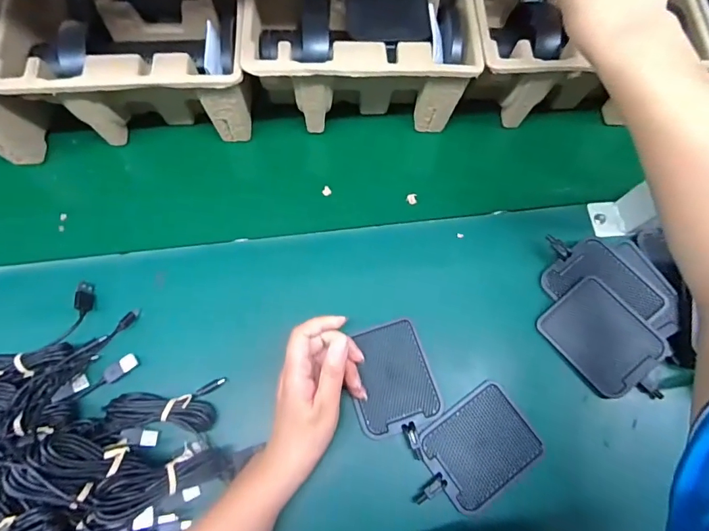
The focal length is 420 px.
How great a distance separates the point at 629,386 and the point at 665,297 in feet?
0.307

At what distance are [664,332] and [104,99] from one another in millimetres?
579

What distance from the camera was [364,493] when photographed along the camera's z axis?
15.45 inches

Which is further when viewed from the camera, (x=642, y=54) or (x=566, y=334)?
(x=566, y=334)

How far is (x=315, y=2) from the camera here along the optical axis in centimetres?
41.7

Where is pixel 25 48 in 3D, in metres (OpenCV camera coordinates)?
(-0.313, -0.207, 0.403)

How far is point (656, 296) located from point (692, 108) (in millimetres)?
212

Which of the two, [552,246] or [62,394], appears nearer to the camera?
[62,394]

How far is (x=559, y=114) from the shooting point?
0.507 m

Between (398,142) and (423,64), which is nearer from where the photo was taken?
(423,64)

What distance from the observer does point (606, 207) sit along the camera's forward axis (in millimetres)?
459

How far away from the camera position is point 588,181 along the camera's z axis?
19.47 inches

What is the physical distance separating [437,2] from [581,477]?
1.567 ft

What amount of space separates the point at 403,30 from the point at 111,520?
0.478 m

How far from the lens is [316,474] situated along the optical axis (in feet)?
1.312

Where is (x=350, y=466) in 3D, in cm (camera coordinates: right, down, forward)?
(-0.4, 19.2, 40.3)

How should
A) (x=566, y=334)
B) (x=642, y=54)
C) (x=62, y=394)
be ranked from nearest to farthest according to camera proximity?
(x=642, y=54), (x=62, y=394), (x=566, y=334)

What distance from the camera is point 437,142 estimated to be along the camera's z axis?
532mm

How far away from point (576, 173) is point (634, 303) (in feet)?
0.560

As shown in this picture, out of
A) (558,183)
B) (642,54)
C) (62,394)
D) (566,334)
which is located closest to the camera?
(642,54)

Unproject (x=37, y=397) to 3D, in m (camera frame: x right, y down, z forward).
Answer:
(-0.271, 0.113, 0.361)

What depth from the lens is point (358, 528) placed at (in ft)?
1.250

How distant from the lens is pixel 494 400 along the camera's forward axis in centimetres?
39.2
